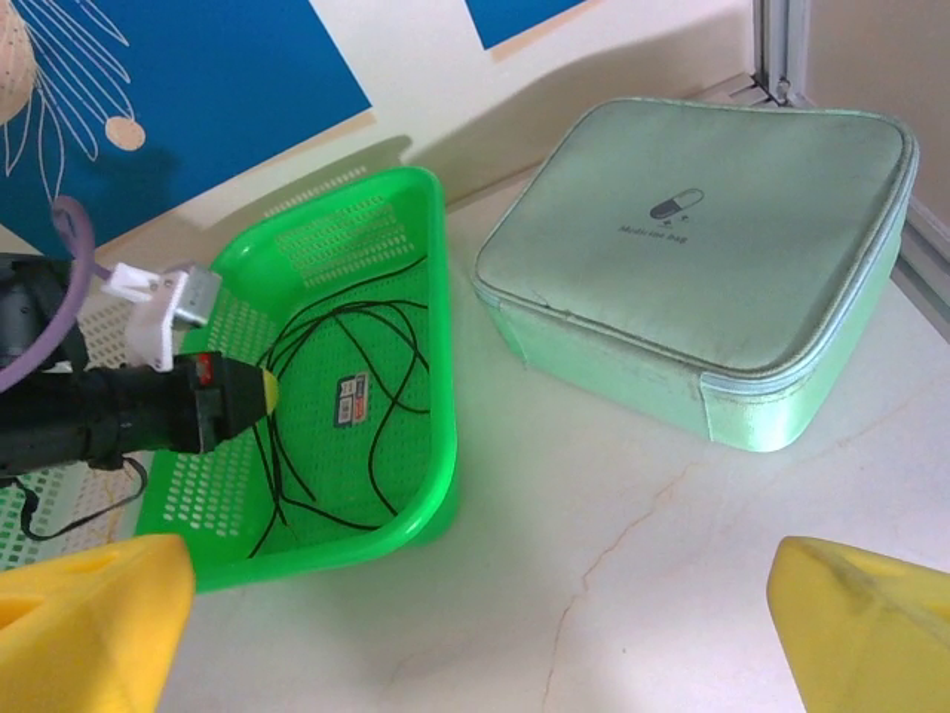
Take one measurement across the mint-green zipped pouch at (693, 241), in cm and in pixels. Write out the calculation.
True span ≈ 24.0 cm
Opposite edges: (627, 406), (747, 107)
Span in the image = √((747 - 627)² + (406 - 107)²) = 322 px
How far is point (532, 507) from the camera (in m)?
0.426
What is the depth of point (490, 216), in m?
0.621
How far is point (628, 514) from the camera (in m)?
0.396
